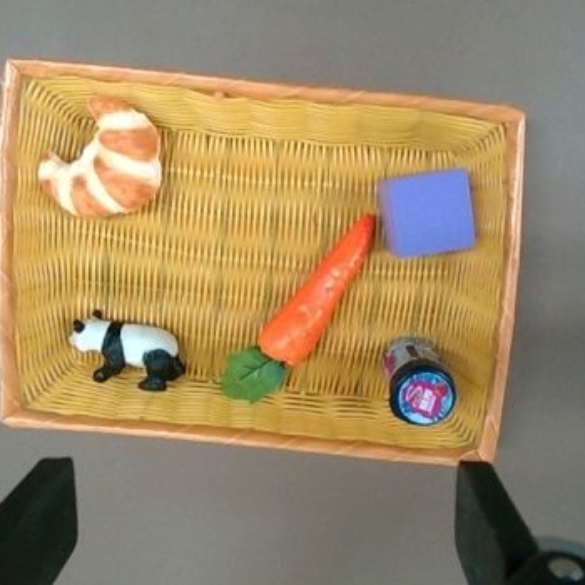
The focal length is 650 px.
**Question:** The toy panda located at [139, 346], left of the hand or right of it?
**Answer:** Left.

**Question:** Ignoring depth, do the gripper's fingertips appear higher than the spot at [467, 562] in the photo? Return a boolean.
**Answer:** True.

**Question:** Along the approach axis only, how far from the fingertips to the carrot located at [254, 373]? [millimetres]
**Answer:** 359 mm.

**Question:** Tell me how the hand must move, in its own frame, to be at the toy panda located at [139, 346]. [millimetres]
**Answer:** Left 127 mm / down 45 mm / forward 363 mm.

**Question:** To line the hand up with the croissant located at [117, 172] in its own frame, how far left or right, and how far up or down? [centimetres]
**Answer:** Left 13.5 cm / up 9.5 cm.

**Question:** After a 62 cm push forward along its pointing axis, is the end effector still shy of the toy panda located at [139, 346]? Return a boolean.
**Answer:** False

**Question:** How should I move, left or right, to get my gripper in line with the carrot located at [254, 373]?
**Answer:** Left.

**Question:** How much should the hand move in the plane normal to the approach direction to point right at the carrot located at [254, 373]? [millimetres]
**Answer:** Left 32 mm / down 66 mm.

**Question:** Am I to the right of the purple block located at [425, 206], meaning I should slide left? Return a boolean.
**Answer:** False

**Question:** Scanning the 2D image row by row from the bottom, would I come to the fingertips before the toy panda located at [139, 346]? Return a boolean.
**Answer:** True.

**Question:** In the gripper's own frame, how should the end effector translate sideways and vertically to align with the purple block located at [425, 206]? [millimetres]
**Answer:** Right 99 mm / up 70 mm.

